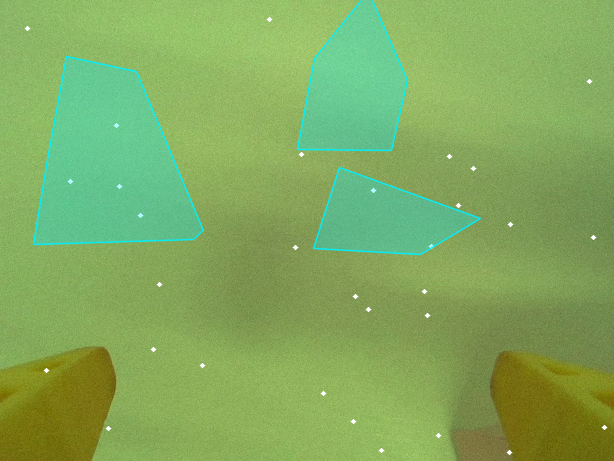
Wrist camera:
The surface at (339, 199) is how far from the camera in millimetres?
245
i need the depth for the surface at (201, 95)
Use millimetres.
262
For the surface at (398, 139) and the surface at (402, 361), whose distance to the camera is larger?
surface at (398, 139)
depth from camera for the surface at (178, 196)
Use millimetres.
235
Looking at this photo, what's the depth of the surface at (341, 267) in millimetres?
229
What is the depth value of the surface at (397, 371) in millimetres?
211
